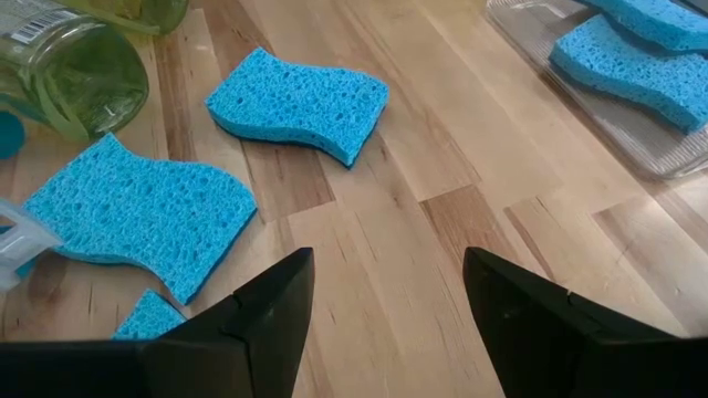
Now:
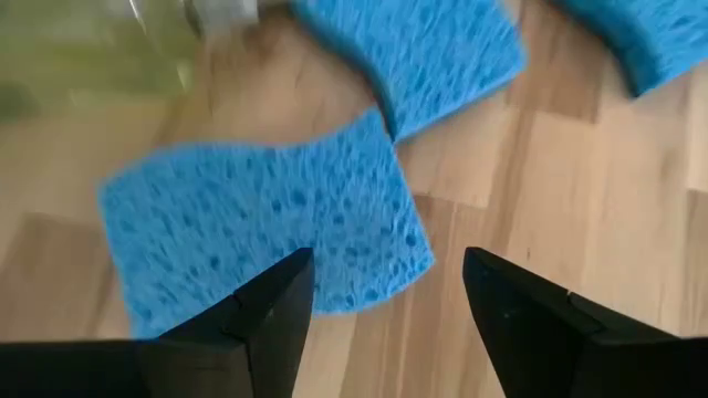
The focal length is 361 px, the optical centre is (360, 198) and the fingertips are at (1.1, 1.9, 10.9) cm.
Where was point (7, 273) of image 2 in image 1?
out of view
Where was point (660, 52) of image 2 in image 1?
[335, 139]
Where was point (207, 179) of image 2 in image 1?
out of view
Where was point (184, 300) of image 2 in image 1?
out of view
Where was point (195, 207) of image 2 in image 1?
out of view
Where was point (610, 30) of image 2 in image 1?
[305, 142]
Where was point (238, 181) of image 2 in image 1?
out of view
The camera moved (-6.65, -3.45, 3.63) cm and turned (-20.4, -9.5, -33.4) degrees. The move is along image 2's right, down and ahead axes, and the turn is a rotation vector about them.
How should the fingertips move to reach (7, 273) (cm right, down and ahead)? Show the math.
Match in image 1: out of view, so can't triangulate
Depth by eye ≈ 13.1 cm
Right of the camera ≈ -13.0 cm
Down from the camera ≈ 2.8 cm
From the fingertips = (right, down, depth) - fingertips = (-13.0, 2.8, 13.1) - (1.1, 1.9, 10.9) = (-14.1, 0.9, 2.2) cm
Between the fingers? no
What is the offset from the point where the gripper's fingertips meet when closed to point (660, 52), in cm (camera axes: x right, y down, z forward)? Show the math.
Match in image 1: (335, 139)
Lens distortion: small
Corrected for the turn = (335, 139) rotated by (20.4, 9.5, 33.4) degrees = (476, 12)
Parallax in x = 476 - 660 = -184 px
Pixels from centre = 476 - 360 = 116 px
Depth = (focal length · move right - pixels from centre · move ahead) / parallax = (361 · (-6.65) - 116 · 3.63) / (-184) = (-2400.65 - 421.08) / (-184) = -2821.73 / (-184) = 15.3 cm
Right of the camera ≈ 12.9 cm
Down from the camera ≈ -6.3 cm
From the fingertips = (right, down, depth) - fingertips = (12.9, -6.3, 15.3) - (1.1, 1.9, 10.9) = (11.8, -8.2, 4.4) cm
Between the fingers? no
